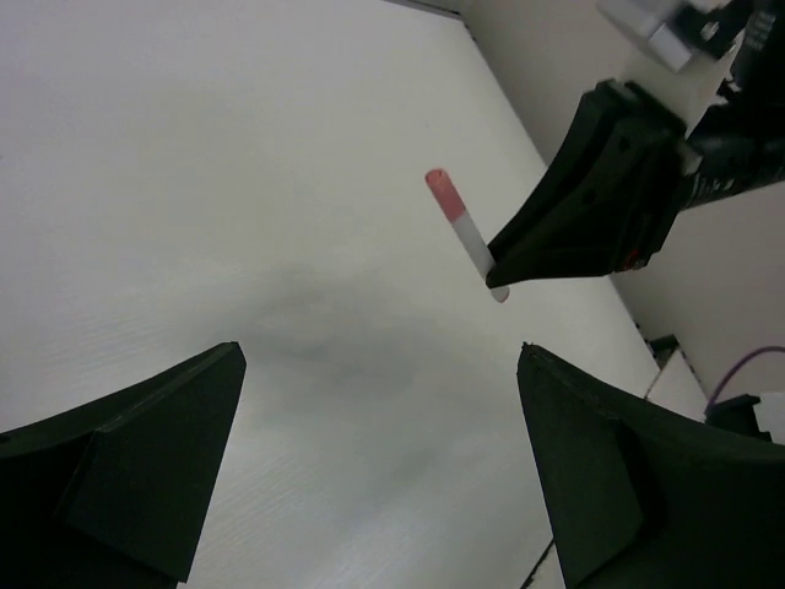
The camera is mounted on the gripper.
the white marker at pixel column 437, row 178 separation from fingertips (cm): 13.1
